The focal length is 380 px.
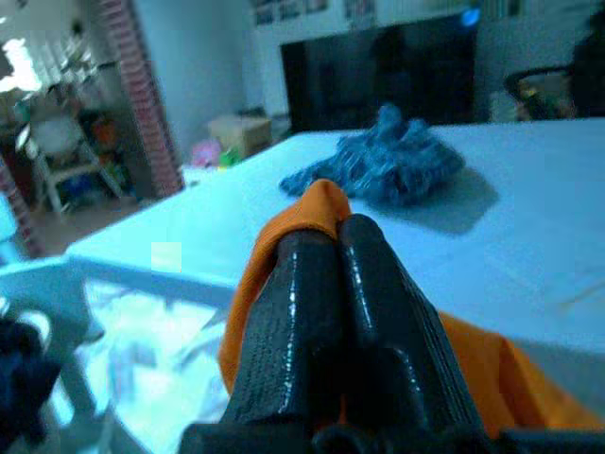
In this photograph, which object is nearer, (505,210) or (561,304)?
(561,304)

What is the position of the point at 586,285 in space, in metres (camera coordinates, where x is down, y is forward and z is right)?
(0.055, 0.332, 0.248)

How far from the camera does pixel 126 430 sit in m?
0.94

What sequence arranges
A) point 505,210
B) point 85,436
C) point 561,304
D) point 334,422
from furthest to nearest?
point 85,436 → point 505,210 → point 561,304 → point 334,422

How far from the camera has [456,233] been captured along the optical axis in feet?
1.46

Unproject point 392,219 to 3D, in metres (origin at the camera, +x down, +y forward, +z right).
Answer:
(-0.002, 0.495, 0.117)

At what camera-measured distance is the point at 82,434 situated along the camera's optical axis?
81.1 cm

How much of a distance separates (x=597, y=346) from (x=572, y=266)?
0.11 meters

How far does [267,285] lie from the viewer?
71 millimetres

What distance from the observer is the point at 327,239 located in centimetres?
7.9

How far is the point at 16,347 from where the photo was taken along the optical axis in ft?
1.87

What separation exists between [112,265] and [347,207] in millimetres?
477

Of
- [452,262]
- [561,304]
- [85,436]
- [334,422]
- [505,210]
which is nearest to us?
[334,422]

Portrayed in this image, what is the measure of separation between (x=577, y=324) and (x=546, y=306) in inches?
0.98

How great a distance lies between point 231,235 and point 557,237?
387 mm

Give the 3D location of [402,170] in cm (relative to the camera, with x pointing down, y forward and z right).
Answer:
(-6.2, 46.5, 12.2)

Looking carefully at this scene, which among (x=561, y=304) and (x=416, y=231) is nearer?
(x=561, y=304)

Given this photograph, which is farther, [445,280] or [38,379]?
[38,379]

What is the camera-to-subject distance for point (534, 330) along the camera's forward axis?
292mm

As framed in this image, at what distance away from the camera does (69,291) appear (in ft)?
2.73

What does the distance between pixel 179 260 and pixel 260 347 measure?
440mm

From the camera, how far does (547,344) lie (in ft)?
0.91

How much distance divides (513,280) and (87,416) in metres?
0.92
